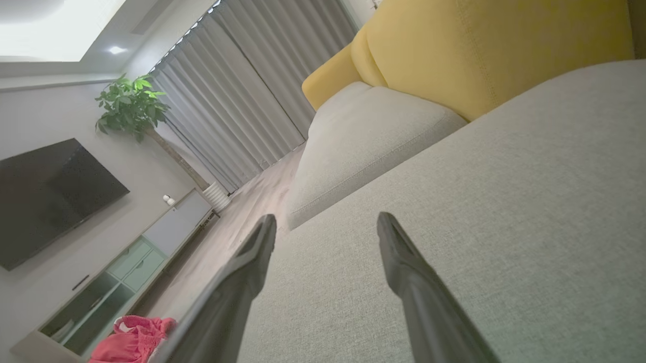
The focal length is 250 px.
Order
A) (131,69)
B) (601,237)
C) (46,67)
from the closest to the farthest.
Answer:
1. (601,237)
2. (46,67)
3. (131,69)

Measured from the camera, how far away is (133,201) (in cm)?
267.2

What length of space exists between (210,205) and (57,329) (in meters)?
1.896

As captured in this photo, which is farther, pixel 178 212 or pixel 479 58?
pixel 178 212

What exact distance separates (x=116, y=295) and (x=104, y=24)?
2.655 m

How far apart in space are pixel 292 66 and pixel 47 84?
270.1cm

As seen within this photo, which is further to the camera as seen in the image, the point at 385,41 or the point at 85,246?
the point at 85,246

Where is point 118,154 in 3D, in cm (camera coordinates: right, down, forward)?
(-231.8, -30.5, 282.7)

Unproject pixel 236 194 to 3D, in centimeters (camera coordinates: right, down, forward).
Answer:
(-133.5, 20.4, 386.8)

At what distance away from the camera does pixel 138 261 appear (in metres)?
2.048

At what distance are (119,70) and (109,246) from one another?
104.03 inches

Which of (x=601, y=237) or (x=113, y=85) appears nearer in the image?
(x=601, y=237)

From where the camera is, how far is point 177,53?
138.26 inches

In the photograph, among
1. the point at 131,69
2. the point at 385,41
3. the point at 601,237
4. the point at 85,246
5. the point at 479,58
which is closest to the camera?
the point at 601,237

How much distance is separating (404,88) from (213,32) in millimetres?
3297

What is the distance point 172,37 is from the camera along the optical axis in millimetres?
3392

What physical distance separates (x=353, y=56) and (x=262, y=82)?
1706 mm

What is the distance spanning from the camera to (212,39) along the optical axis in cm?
344.1

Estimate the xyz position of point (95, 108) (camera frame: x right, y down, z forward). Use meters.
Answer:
(-2.649, -0.854, 2.901)

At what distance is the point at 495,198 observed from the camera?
0.247 metres

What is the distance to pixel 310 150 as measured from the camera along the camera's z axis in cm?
112.9

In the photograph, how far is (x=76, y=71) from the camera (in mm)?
2906

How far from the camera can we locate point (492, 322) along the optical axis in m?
0.164
